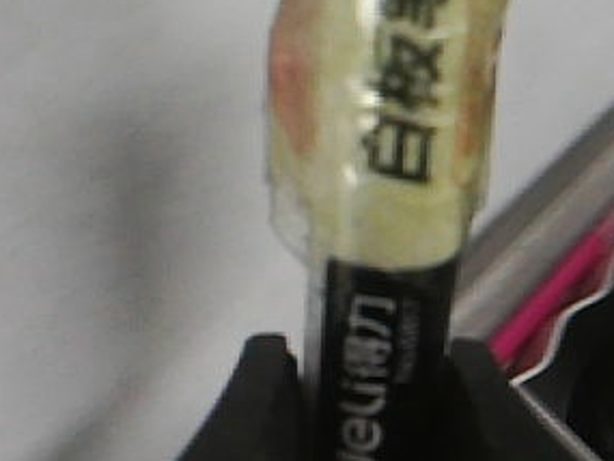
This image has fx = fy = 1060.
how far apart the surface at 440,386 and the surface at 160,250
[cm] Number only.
8.0
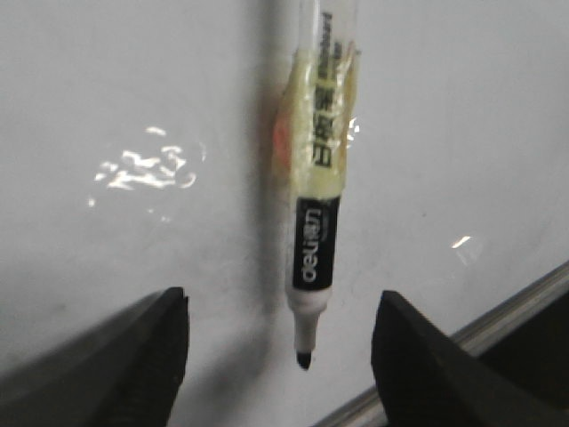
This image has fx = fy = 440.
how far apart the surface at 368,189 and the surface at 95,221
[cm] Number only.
9.8
